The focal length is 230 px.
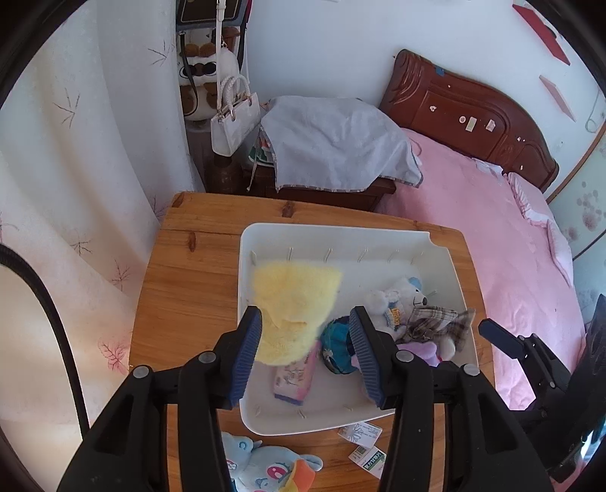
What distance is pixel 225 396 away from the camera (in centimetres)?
6.5

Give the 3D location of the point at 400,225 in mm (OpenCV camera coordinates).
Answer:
(179, -48, 400)

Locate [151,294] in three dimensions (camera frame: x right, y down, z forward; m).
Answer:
(-0.196, 0.056, 0.255)

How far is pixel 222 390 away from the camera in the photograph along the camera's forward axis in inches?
2.61

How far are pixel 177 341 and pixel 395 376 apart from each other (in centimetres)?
26.5

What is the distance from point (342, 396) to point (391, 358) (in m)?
0.228

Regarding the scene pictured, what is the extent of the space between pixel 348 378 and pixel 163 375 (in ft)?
0.810

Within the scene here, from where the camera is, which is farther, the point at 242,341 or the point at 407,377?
the point at 242,341

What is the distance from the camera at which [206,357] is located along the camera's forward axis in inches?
3.01

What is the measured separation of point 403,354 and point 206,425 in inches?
2.72

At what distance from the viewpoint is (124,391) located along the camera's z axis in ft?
0.172

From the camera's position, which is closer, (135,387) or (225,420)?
(135,387)

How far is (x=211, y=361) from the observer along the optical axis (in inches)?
2.92

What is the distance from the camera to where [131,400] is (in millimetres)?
52

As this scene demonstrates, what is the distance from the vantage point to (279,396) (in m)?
0.230

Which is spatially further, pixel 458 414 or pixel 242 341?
pixel 242 341

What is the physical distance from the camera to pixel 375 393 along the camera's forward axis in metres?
0.066

